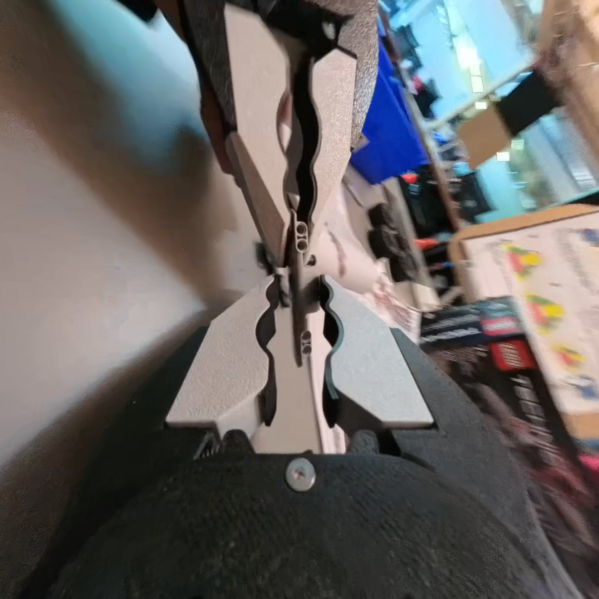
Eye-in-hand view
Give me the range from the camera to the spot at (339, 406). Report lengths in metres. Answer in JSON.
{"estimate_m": 0.071}
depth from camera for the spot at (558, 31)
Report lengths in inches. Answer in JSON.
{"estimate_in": 178.0}
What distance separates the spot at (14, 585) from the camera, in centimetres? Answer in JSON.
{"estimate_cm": 7.5}
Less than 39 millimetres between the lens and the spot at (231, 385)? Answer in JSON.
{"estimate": false}
